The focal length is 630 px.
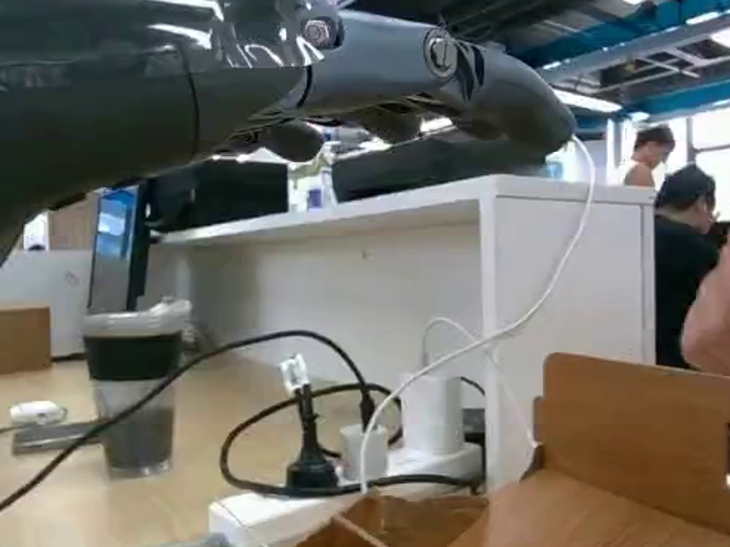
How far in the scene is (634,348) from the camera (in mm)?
507

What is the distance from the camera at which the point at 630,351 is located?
19.87 inches

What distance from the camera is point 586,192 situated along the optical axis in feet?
1.525

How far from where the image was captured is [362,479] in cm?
40.3

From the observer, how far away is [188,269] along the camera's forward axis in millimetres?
1293
